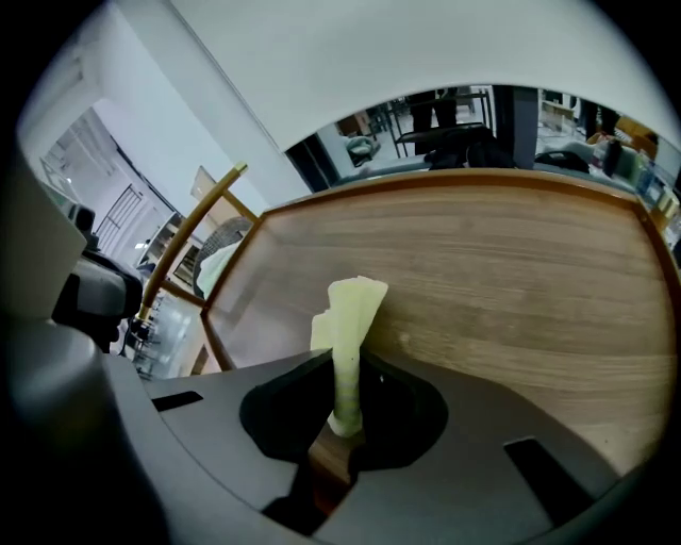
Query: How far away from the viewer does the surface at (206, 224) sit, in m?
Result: About 1.227 m.
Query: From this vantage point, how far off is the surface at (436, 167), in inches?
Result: About 16.7 in.
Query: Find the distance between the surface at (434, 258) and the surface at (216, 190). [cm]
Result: About 41.5 cm.
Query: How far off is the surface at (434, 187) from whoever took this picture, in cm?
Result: About 15.0 cm.
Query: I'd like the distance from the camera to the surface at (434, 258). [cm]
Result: About 11.6 cm.
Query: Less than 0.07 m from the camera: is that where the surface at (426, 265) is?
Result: No.
